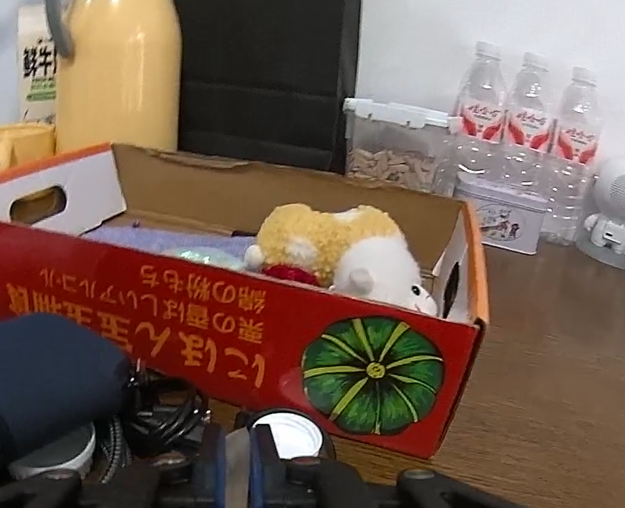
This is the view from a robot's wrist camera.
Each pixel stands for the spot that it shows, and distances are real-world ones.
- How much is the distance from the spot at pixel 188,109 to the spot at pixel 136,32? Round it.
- 15 cm.
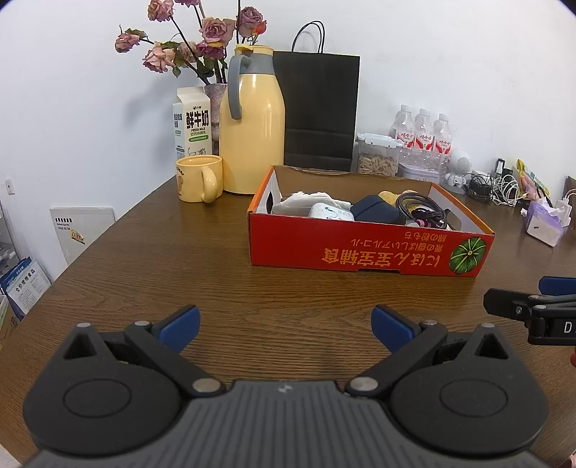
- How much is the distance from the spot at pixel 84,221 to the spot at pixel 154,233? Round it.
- 81 cm.
